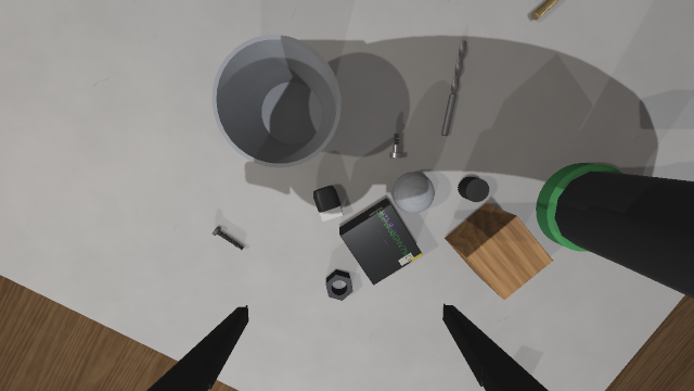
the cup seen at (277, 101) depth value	0.284 m.
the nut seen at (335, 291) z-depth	0.316 m.
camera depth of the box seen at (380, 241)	0.286 m.
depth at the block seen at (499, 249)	0.263 m.
